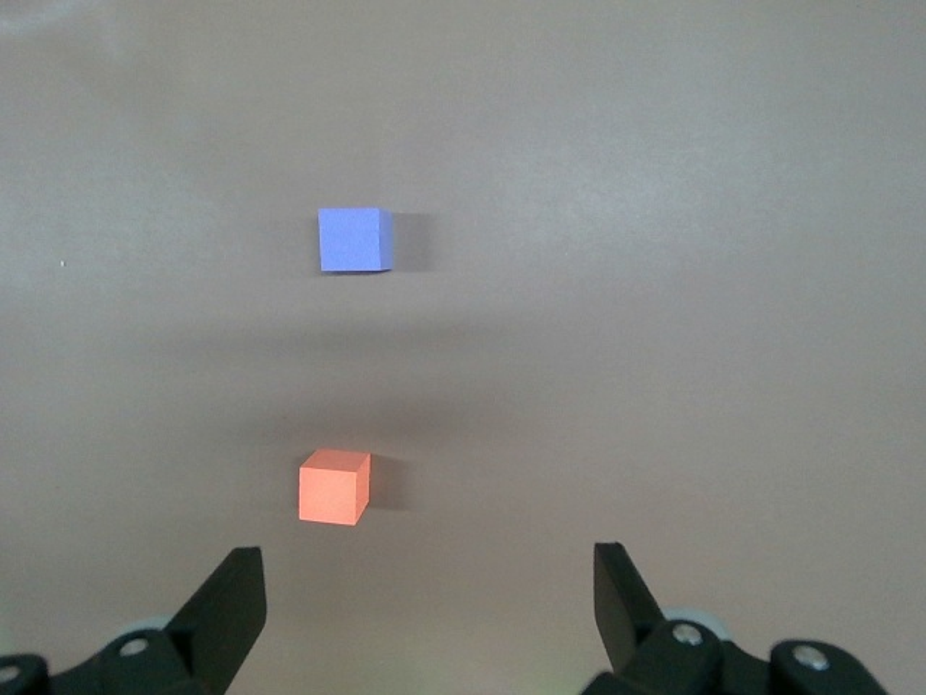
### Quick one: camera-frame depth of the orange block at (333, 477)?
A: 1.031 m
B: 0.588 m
B

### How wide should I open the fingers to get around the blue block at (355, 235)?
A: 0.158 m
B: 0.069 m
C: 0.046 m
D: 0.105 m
B

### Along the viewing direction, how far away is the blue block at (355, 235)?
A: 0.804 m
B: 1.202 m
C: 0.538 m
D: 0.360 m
C

